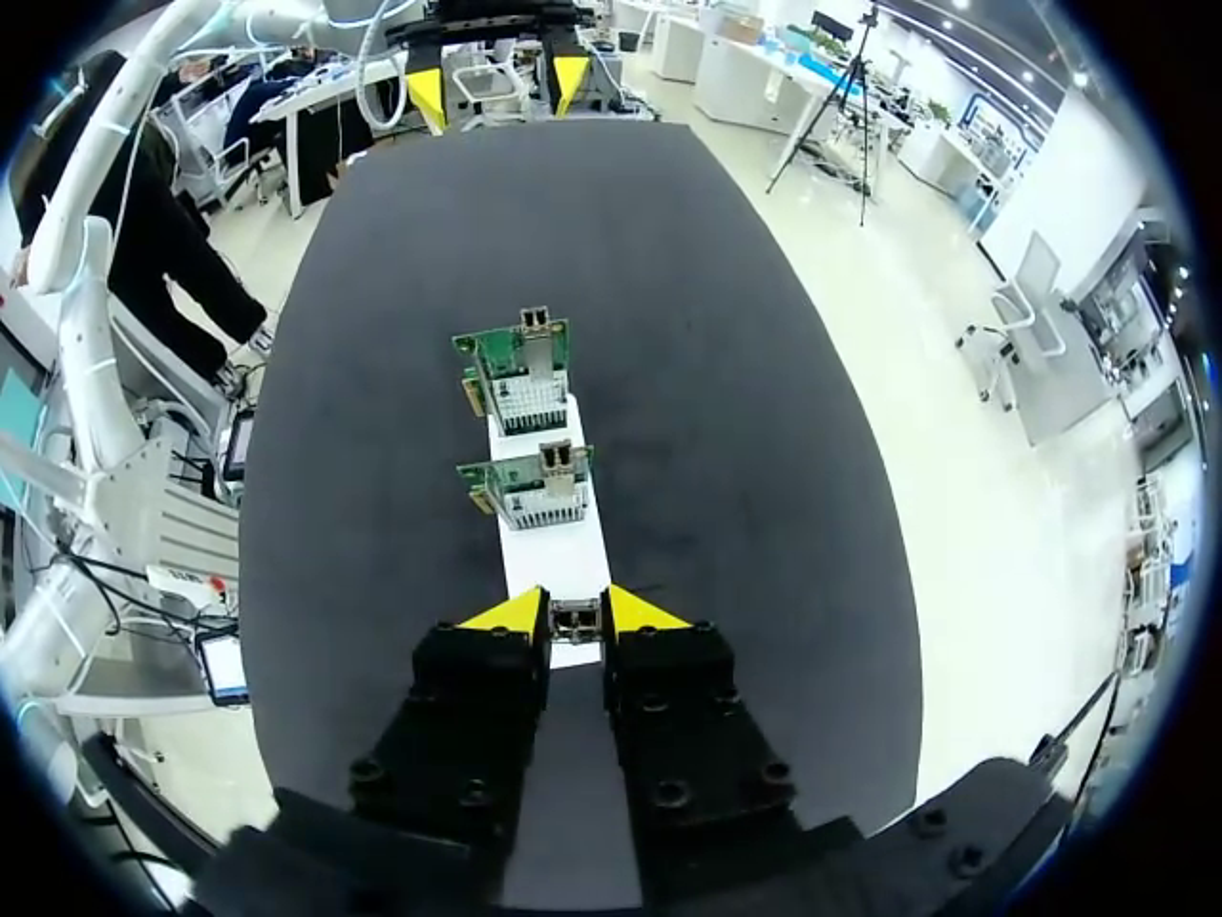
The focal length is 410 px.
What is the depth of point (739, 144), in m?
2.034
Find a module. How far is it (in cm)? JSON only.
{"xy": [516, 381], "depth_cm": 25.5}
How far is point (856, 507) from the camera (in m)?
0.330
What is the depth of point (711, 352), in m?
0.388
